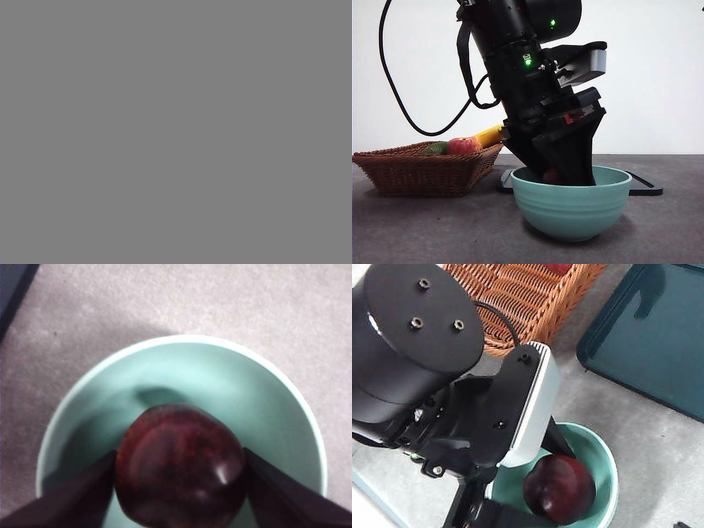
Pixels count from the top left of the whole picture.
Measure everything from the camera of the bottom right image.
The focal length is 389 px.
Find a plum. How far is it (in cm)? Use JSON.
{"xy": [558, 488], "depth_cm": 30.5}
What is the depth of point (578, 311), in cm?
47.0
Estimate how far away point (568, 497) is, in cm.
30.6
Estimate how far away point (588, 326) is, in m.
0.46
